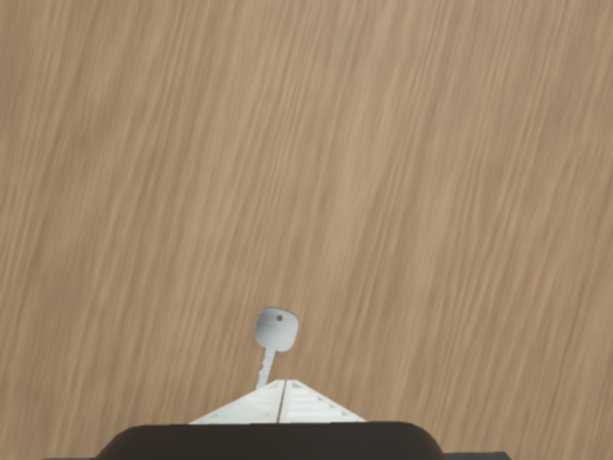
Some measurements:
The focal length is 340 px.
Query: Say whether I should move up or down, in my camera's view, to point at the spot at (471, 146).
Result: Up.
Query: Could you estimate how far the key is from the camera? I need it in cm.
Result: 21.7 cm.
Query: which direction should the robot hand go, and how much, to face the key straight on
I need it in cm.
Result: Left by 1.1 cm / up by 0.1 cm.
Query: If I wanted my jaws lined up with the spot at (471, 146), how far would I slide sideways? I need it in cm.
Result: Right by 11.4 cm.
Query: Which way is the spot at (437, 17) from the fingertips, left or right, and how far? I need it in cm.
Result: Right by 9.2 cm.
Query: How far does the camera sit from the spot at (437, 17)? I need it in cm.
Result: 21.6 cm.
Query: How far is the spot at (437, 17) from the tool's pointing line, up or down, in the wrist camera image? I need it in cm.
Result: Up by 20.2 cm.
